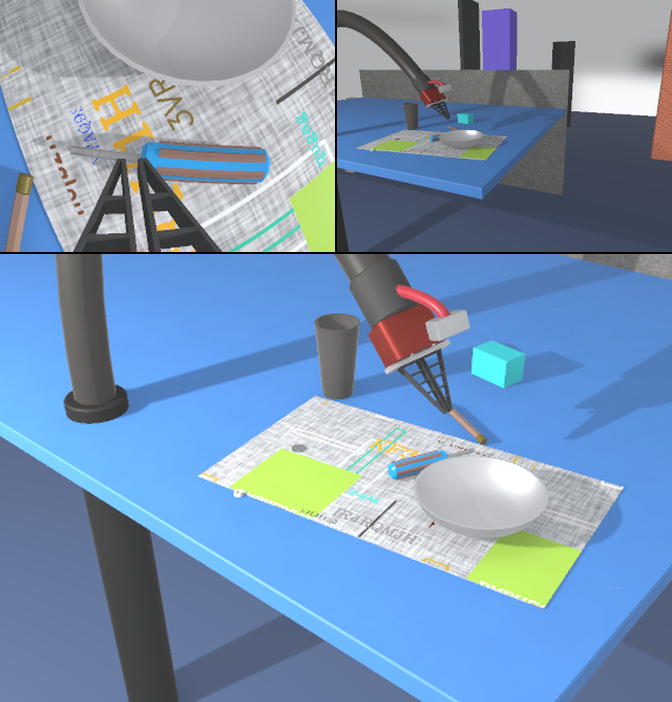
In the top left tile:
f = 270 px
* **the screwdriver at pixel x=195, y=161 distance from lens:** 15.3 cm
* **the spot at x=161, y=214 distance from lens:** 16.8 cm
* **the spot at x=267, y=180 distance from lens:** 17.8 cm
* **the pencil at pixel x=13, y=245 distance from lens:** 14.5 cm
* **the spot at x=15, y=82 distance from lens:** 17.2 cm
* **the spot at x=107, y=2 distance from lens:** 17.2 cm
